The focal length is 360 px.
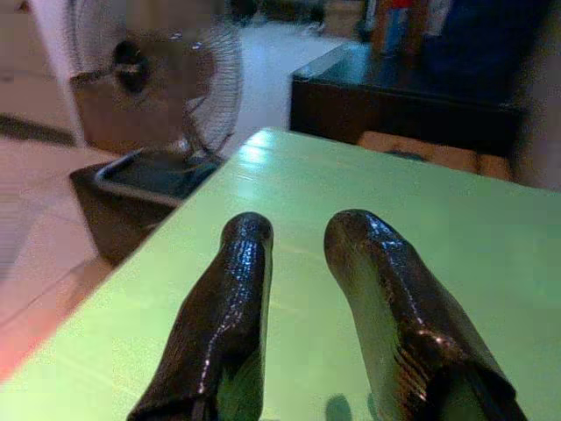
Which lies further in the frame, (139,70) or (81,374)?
(139,70)

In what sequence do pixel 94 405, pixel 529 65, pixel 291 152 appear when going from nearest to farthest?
pixel 94 405
pixel 291 152
pixel 529 65

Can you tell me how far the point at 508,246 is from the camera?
380mm

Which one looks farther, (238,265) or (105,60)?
(105,60)

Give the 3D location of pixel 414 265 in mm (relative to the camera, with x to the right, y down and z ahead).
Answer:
(27, 12, 72)

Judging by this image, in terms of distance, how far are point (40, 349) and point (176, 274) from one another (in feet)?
0.365

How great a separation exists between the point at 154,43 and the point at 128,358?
57.7cm

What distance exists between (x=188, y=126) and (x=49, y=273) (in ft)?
2.078

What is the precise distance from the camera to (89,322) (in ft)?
0.918

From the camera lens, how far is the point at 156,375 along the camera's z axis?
0.058 meters

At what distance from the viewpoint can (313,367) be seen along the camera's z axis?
259mm

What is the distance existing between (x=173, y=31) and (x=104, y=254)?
26.66 inches

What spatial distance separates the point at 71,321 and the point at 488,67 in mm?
1004

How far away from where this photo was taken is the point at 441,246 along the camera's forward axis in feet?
1.230

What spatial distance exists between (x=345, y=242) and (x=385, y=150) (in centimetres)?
72.9

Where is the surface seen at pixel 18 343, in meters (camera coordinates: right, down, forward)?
(-0.627, 0.329, 0.856)

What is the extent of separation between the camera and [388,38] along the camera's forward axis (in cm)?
101.2

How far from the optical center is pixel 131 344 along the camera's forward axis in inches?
10.50

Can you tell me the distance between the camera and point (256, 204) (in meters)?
0.414

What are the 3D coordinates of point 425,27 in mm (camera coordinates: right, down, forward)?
(381, -469, 941)

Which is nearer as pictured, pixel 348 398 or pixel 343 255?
pixel 343 255

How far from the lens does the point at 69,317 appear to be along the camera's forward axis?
0.282 metres

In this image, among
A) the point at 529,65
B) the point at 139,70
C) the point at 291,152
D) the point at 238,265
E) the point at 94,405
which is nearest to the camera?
the point at 238,265
